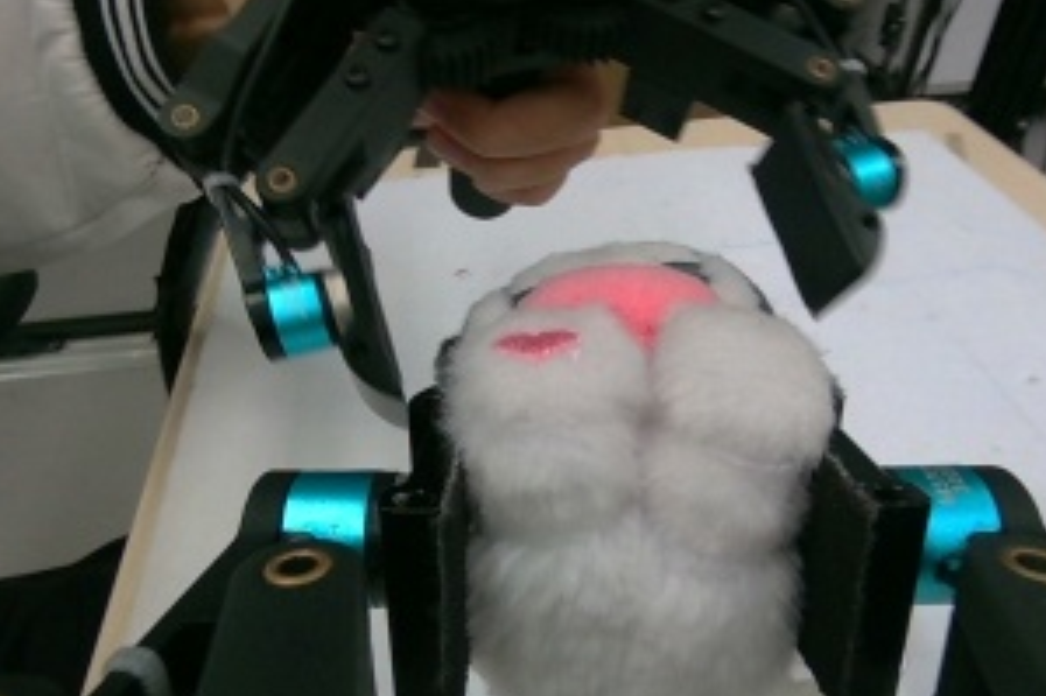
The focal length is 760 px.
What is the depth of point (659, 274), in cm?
11.3
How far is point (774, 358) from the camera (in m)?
0.09
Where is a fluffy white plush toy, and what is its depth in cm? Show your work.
Position in the image: (645, 417)
Edge pixels: (474, 498), (806, 498)
Size in the image = 806 - 474 = 332 px
Actual size ≈ 3.9 cm
Distance = focal length * actual size / size in the image = 760 * 3.9 / 332 = 8.9 cm
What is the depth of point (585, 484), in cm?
8.3
